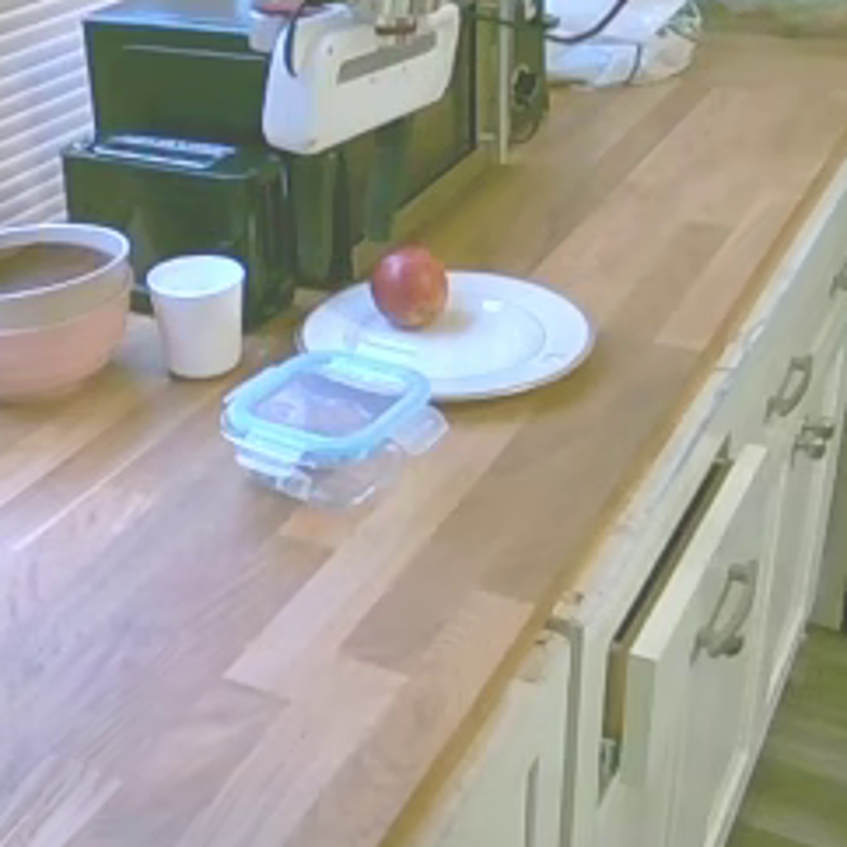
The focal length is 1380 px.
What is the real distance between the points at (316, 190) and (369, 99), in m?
0.066
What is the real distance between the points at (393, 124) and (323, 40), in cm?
14.8
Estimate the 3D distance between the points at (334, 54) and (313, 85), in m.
0.025
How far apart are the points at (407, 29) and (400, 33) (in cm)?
1.0
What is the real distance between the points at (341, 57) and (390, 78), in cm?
7.2
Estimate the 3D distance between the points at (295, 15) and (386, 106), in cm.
12.0
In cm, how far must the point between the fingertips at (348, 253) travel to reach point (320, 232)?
6.2
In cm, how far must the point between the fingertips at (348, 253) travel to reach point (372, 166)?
6.6
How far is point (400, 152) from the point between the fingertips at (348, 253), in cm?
7.9
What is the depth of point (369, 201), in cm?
98.1
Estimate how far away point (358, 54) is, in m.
0.851
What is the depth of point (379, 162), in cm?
96.5
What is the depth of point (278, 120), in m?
0.831
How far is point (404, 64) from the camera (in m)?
0.907
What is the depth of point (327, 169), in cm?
87.5
